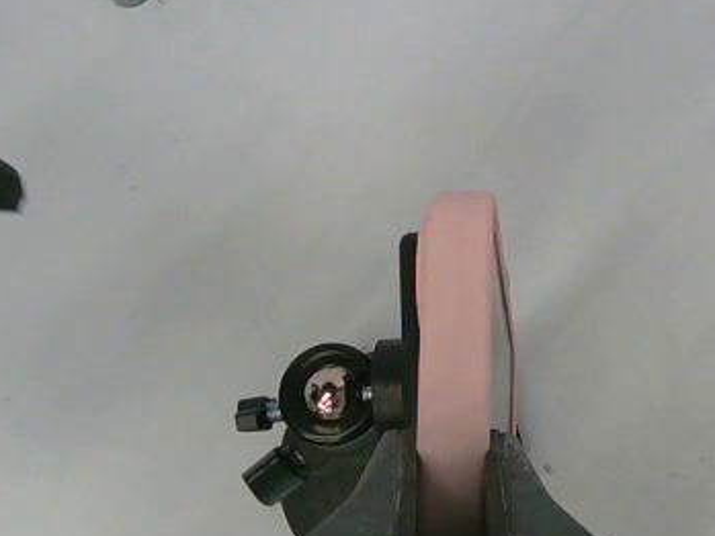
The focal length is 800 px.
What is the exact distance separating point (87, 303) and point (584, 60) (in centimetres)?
28.6

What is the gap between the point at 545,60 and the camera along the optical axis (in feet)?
1.410

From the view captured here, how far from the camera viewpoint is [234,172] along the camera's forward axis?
1.429ft

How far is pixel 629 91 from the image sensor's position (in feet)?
1.363

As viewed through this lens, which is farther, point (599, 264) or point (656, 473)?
point (599, 264)

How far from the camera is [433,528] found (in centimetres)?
12.4

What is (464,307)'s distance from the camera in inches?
5.32

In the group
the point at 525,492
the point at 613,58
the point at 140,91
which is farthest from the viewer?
the point at 140,91

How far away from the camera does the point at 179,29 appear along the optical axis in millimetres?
474

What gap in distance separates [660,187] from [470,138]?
100 millimetres

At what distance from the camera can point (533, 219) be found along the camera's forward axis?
1.308 feet

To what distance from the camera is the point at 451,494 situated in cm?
12.6

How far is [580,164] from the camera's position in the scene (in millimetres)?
405

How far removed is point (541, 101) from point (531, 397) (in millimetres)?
158

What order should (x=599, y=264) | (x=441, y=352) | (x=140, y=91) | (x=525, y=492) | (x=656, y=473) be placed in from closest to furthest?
(x=525, y=492)
(x=441, y=352)
(x=656, y=473)
(x=599, y=264)
(x=140, y=91)

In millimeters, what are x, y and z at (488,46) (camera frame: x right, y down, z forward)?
(71, -119, 439)

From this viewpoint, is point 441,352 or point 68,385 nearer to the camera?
point 441,352

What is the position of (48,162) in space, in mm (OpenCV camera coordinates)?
(-162, -55, 457)

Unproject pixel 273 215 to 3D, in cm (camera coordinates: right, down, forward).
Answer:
(-4.2, -2.6, 42.3)

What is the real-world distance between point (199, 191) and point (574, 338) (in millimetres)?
207

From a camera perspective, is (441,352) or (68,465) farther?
(68,465)

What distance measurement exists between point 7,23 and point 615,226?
35.8 cm

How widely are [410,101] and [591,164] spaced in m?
0.101
